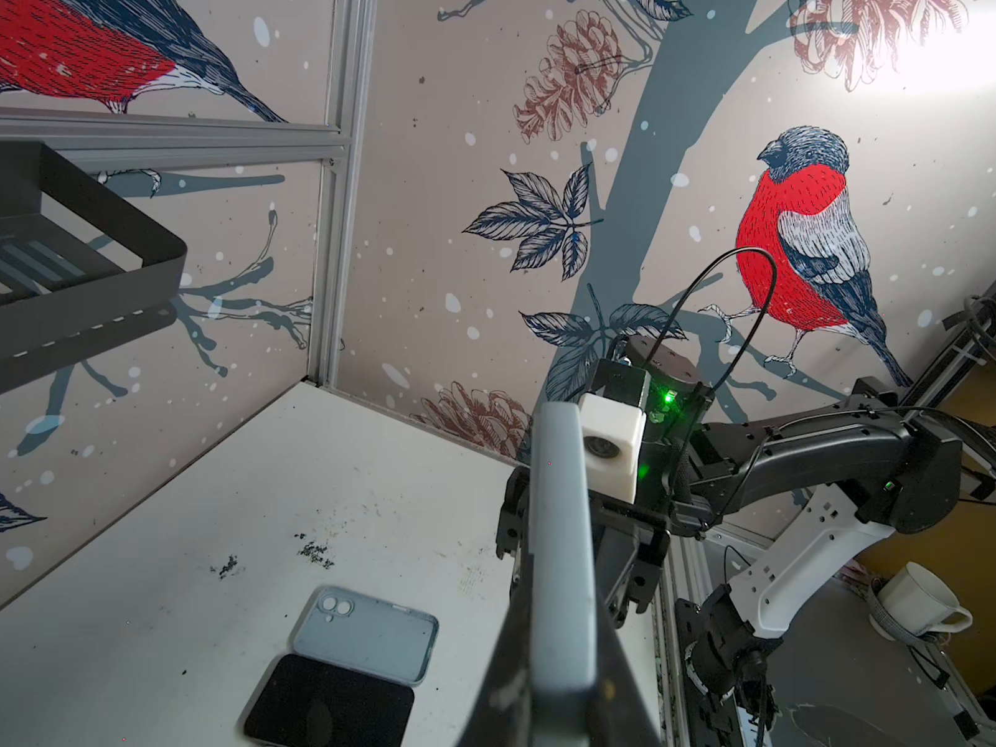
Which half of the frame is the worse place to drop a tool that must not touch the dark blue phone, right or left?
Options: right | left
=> left
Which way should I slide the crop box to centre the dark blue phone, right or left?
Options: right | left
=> left
